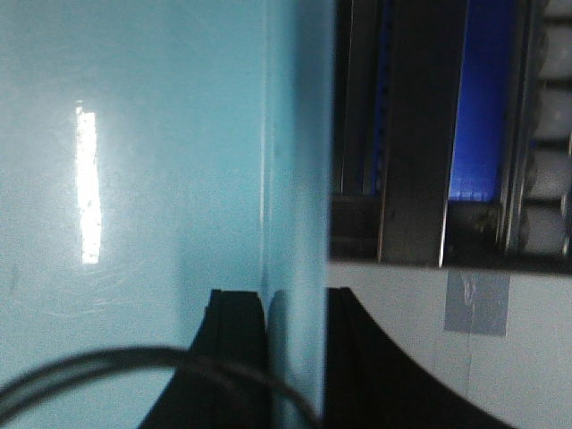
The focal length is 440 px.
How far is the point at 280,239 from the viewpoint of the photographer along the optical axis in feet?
0.521

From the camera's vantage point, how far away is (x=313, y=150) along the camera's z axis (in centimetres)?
15.4

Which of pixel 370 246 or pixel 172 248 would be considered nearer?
pixel 172 248

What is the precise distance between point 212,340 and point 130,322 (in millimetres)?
112

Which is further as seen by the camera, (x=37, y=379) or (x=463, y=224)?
(x=463, y=224)

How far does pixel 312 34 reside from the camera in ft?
0.353

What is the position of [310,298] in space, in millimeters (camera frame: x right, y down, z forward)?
(5, 19, 87)

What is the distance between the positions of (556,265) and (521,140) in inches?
2.99

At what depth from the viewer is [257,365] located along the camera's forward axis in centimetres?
8.1

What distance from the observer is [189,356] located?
81mm

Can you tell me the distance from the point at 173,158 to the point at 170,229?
28 mm

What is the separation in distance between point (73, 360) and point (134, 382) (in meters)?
0.027

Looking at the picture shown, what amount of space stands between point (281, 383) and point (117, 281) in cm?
12.2

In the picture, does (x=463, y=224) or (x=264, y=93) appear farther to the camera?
(x=463, y=224)

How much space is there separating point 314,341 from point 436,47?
8.09 inches

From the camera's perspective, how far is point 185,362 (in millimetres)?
79

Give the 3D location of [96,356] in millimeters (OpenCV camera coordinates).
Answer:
(-80, 67, 189)

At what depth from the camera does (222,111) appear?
0.579 ft

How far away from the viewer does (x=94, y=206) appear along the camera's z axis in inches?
6.87

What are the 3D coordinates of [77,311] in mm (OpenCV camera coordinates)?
(-85, 46, 182)

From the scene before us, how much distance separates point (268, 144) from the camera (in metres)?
0.181
